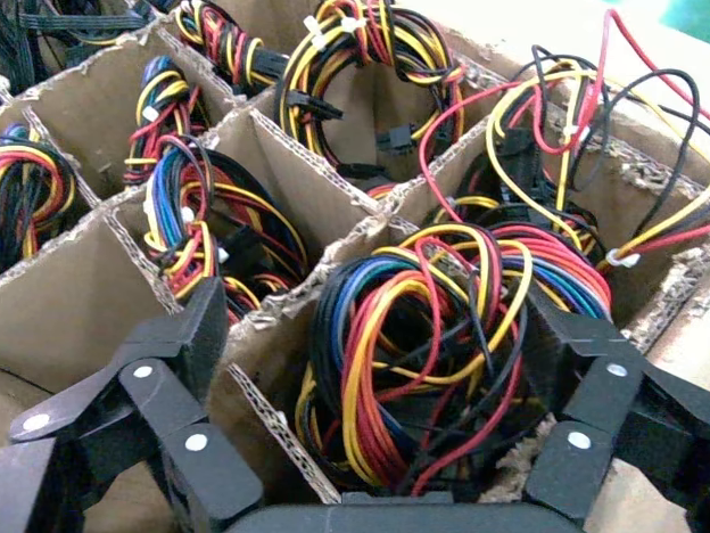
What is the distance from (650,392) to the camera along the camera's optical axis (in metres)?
0.107

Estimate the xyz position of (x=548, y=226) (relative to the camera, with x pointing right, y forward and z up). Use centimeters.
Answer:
(6.7, 17.6, 1.4)

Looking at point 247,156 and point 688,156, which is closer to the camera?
point 688,156

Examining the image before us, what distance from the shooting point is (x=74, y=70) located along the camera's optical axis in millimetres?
249

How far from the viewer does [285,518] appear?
6.5cm

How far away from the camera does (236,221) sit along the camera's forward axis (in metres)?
0.233

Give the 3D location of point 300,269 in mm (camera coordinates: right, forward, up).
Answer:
(-29, 265, -2)

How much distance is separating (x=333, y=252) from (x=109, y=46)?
0.614 ft

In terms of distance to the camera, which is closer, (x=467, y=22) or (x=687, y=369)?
(x=687, y=369)

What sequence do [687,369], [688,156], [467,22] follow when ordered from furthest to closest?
1. [467,22]
2. [688,156]
3. [687,369]

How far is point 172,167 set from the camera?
181 millimetres

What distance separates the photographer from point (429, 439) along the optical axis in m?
0.159

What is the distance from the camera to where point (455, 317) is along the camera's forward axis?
0.165 meters

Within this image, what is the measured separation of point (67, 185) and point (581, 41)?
0.805 feet

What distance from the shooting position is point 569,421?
0.089 metres

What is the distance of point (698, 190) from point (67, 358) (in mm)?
276

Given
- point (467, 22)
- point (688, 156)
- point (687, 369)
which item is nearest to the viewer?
point (687, 369)

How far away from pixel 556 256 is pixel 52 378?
0.767ft

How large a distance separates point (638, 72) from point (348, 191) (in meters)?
0.143

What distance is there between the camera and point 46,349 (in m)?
0.222

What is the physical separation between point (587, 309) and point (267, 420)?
0.105m

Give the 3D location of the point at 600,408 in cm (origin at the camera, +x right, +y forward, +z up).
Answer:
(4.5, 9.3, -2.6)

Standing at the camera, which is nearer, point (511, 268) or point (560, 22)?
point (511, 268)
